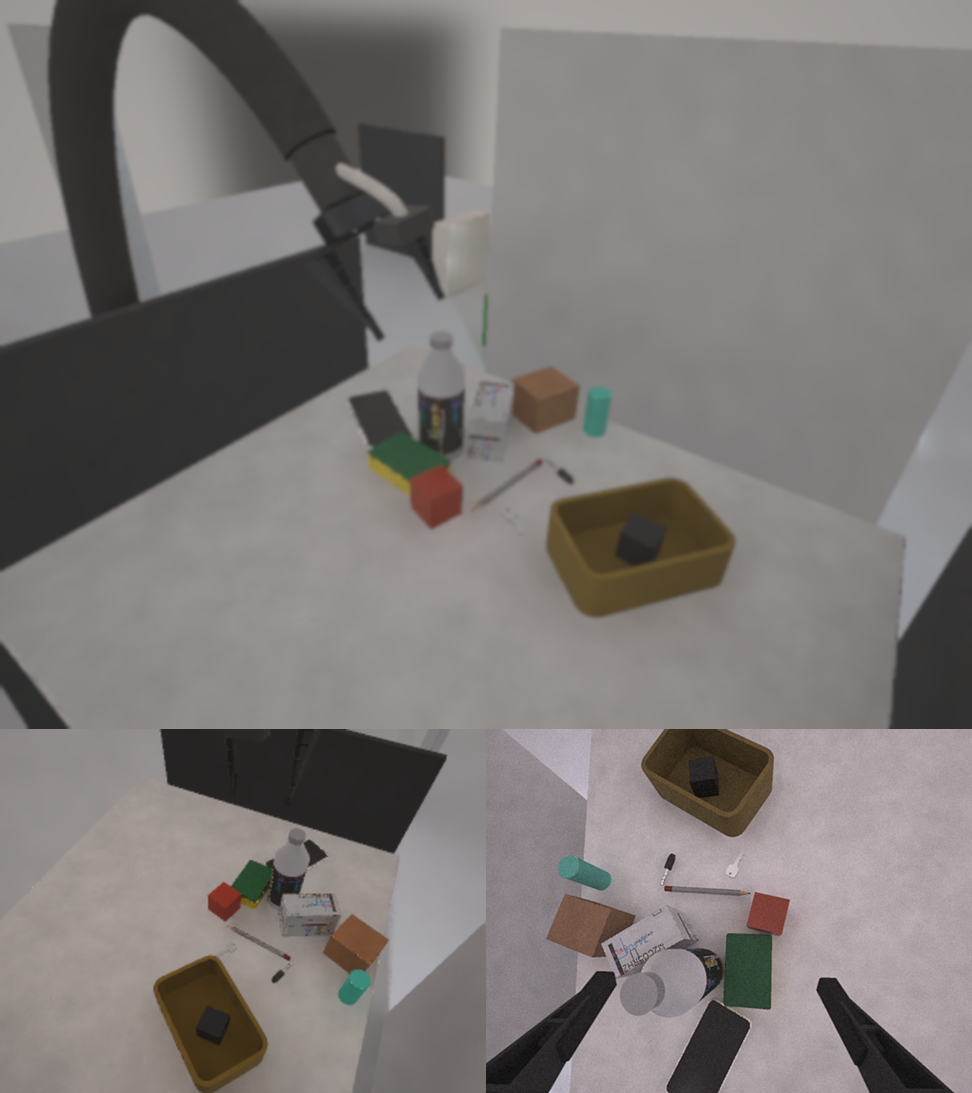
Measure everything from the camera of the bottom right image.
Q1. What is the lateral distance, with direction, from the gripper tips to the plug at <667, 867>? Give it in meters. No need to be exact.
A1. From here, 0.09 m left.

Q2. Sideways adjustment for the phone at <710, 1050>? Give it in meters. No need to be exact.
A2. For the phone at <710, 1050>: 0.02 m left.

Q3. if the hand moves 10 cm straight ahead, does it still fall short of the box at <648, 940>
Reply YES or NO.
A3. YES

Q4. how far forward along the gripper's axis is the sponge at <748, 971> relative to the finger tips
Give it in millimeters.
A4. The sponge at <748, 971> is 166 mm ahead.

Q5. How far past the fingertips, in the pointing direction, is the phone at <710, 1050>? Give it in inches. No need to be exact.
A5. Something like 5 in.

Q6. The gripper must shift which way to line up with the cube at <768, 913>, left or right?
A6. Right, judging by the image.

